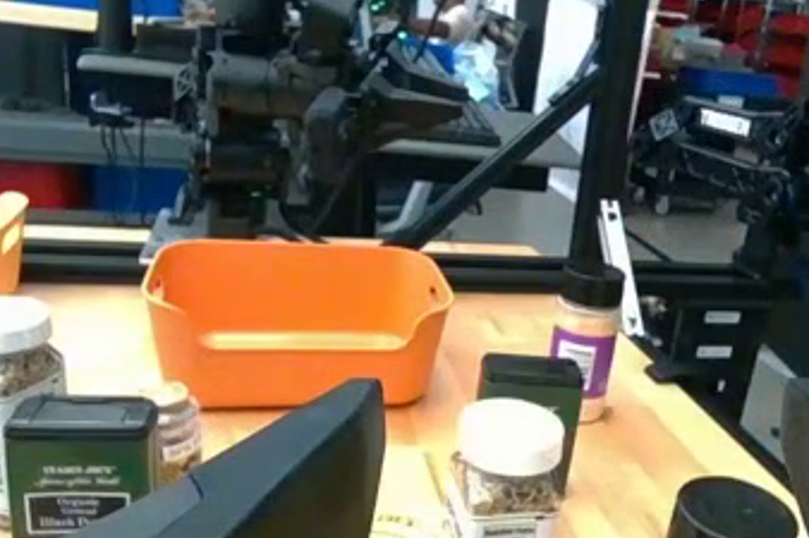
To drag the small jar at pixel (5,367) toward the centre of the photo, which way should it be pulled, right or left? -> right
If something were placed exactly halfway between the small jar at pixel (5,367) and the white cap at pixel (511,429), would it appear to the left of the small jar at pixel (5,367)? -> no
